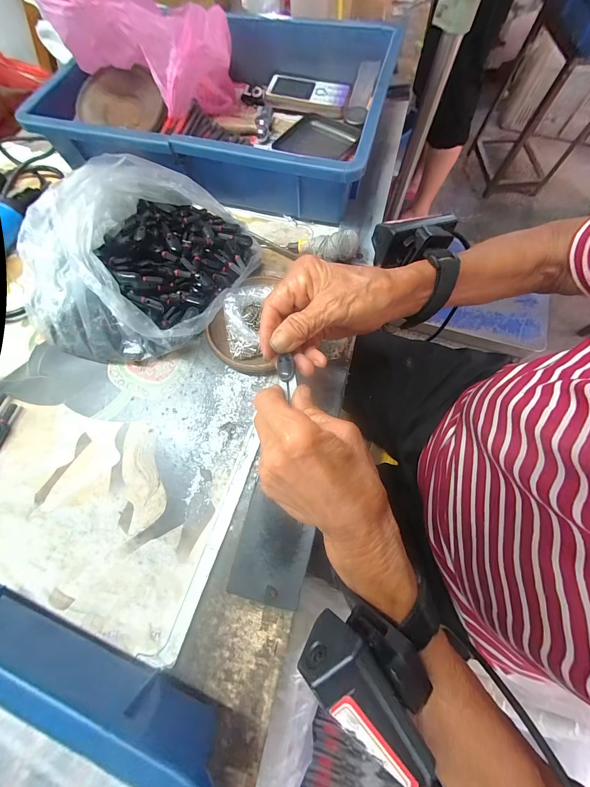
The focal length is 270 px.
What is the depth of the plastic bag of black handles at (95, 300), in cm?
28.4
